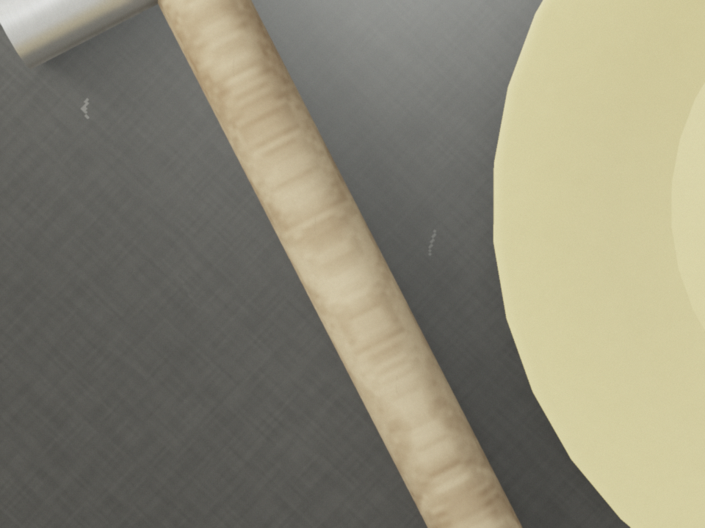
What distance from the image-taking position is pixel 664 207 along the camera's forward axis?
0.577m

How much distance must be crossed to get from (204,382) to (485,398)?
0.280 ft

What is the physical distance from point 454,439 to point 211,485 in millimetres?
78

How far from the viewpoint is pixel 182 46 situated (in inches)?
22.21

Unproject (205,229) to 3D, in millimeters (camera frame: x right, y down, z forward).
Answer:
(-45, -10, 582)

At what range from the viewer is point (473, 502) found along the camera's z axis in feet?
1.829

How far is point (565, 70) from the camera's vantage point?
562 mm

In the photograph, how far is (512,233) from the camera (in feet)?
1.835

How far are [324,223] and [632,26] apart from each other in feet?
0.357

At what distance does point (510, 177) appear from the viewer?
559 mm

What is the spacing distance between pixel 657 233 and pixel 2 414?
205 millimetres

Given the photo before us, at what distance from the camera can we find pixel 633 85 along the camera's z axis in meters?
0.571

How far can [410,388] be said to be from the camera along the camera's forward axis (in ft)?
1.827

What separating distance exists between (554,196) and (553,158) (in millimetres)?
11

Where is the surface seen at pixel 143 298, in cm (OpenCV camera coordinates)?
(-6.3, 1.0, 58.2)

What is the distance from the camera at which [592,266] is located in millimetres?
569

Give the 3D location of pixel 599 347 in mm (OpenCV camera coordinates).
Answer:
(73, 25, 567)
